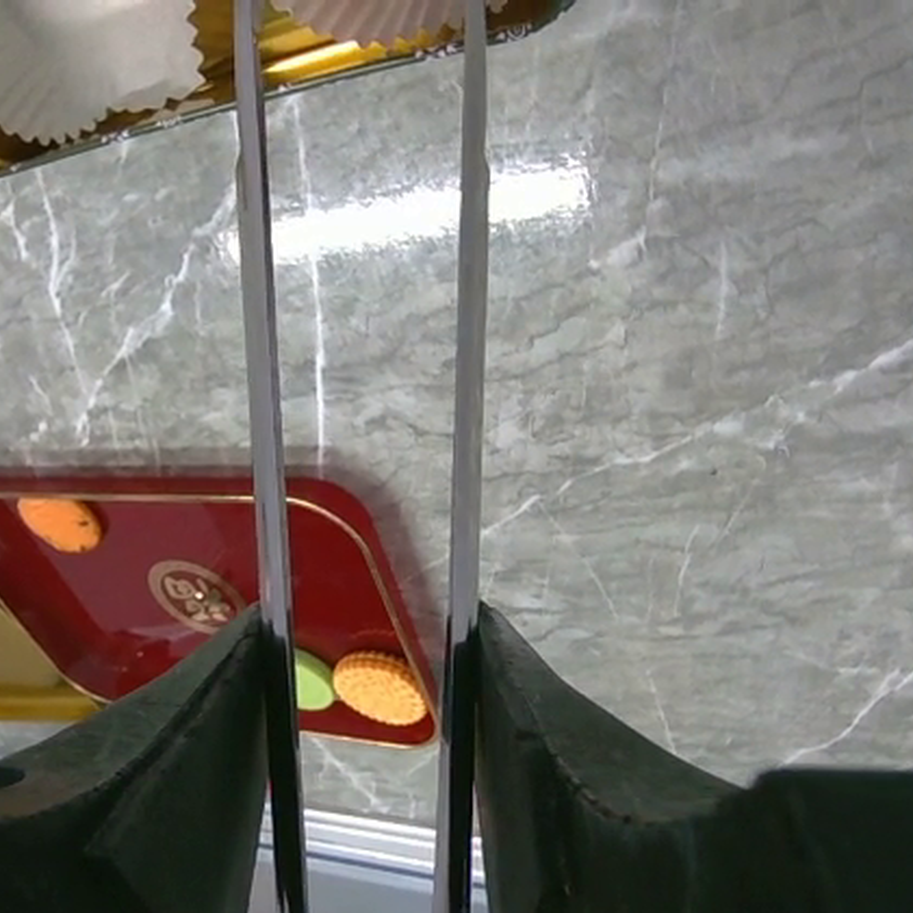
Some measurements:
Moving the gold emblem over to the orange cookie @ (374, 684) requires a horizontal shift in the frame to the right.
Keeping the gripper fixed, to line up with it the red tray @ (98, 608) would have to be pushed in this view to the right.
